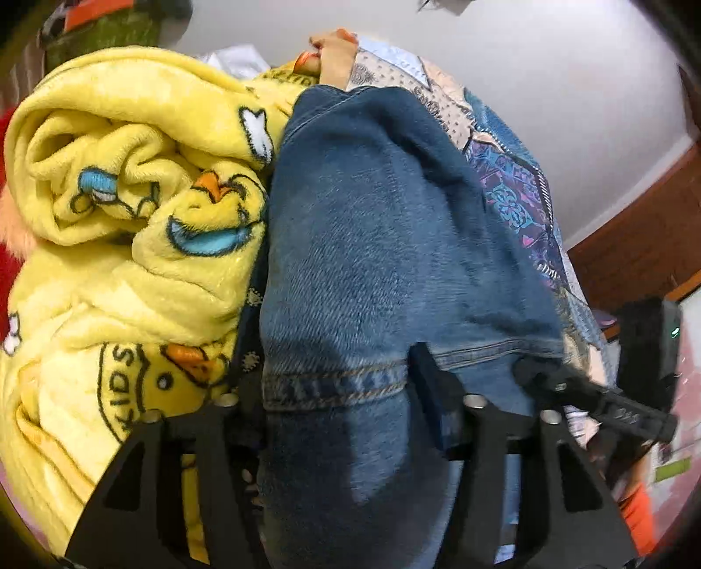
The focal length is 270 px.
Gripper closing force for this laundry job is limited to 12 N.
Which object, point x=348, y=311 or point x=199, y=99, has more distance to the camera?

Point x=199, y=99, it's more distant.

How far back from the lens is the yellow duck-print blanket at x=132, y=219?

Maybe 0.12 metres.

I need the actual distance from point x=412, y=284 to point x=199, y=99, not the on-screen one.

I'd say 0.17 metres.

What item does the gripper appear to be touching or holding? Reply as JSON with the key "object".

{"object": "blue denim item"}

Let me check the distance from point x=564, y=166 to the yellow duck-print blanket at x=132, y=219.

I get 2.00 metres.

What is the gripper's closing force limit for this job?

12 N

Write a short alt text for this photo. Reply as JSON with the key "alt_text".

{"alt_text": "Wrist-camera view of a black gripper over folded denim and a plush yellow fabric with cartoon prints"}

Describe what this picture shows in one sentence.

A black gripper is positioned at a piece of blue denim lying beside a bundled yellow plush fabric with cartoon prints, with patterned cloth and a pale wall behind.

